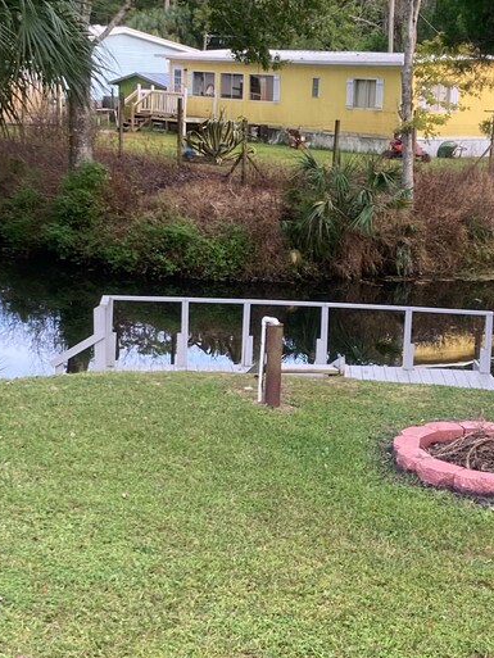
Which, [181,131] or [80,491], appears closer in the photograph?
[80,491]

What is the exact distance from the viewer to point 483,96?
32.7m

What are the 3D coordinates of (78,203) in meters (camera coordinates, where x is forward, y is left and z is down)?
(20.80, 3.56, -2.67)

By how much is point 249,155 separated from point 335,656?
1971 cm

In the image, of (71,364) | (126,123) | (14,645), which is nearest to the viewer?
(14,645)

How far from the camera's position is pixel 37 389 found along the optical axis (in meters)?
7.97

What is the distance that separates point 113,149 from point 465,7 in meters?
14.6

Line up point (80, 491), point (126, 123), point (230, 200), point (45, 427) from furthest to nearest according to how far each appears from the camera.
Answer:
point (126, 123), point (230, 200), point (45, 427), point (80, 491)

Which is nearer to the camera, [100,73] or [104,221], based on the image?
[100,73]

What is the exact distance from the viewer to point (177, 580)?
436 cm

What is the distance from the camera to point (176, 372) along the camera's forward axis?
926 centimetres

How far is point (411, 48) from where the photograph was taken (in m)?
22.5

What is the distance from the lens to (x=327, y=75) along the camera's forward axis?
3300cm

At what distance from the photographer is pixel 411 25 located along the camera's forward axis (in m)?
22.7

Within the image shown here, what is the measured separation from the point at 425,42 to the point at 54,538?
19642 millimetres

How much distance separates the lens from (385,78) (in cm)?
3118

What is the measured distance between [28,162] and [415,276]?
30.9 ft

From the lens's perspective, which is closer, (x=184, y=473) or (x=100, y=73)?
(x=184, y=473)

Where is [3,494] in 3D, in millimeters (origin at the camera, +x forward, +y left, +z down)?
(5360, 1327, 902)

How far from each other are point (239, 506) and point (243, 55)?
20.4 metres

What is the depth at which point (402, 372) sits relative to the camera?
1081 cm

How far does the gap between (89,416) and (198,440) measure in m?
0.97

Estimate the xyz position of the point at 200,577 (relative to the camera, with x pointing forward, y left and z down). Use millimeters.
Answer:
(4388, 207, 1120)
